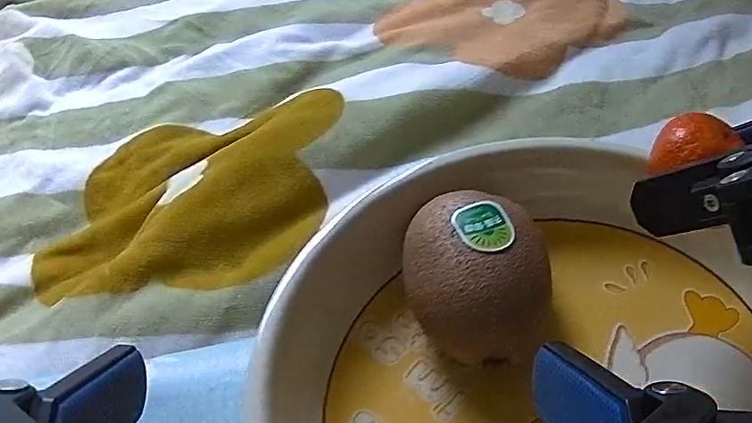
Question: To swap the places of the mandarin located at (x=692, y=140) and the brown kiwi, which way in the image must the mandarin located at (x=692, y=140) move, right or left?
Answer: left

Question: If my eyes are on the brown kiwi and I'm where the camera is, should I glance left or right to spot the mandarin located at (x=692, y=140)?
Answer: right

Question: If you rotated this photo by 180 degrees, would the brown kiwi be the lower of the two, compared with the mandarin located at (x=692, y=140)?
Answer: no

